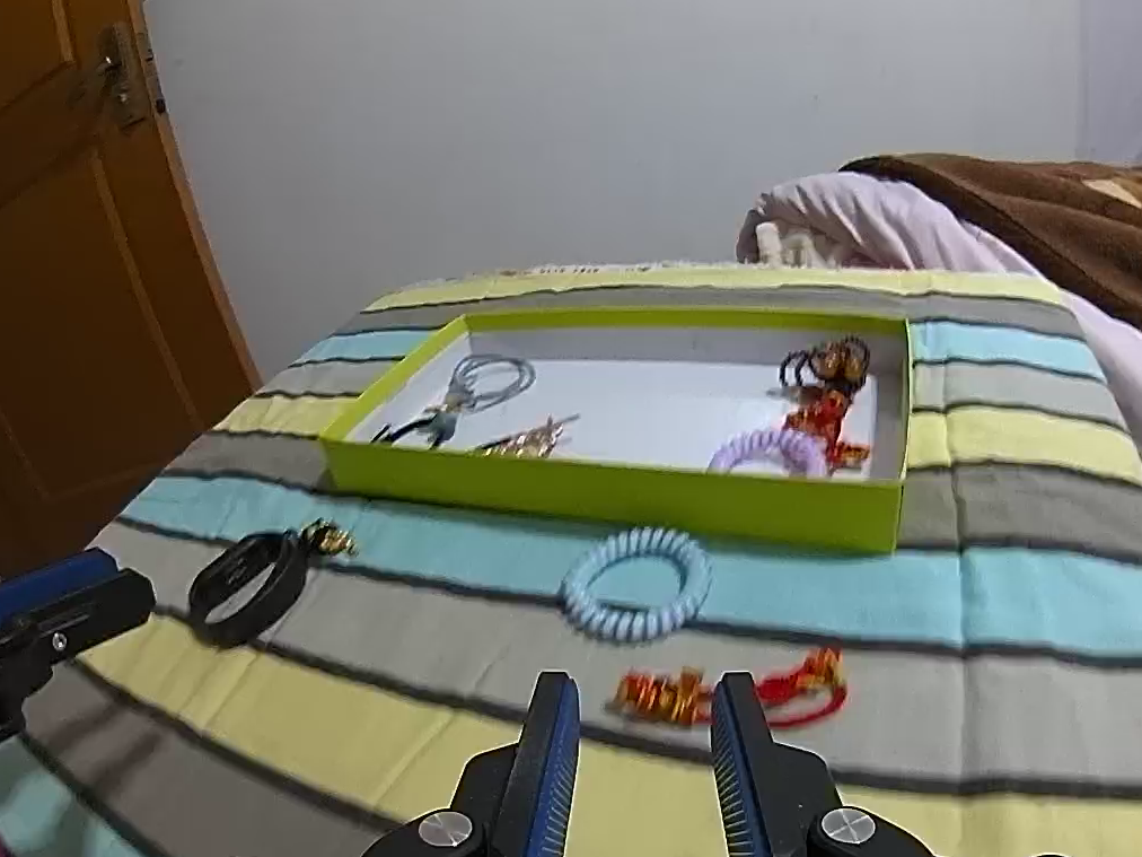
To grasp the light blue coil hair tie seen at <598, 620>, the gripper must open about 5.6cm.
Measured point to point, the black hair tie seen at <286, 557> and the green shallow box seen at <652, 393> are 20.8cm apart.
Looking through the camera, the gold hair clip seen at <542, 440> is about 34.2cm away.
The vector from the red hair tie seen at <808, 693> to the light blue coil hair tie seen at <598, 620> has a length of 7.8cm.
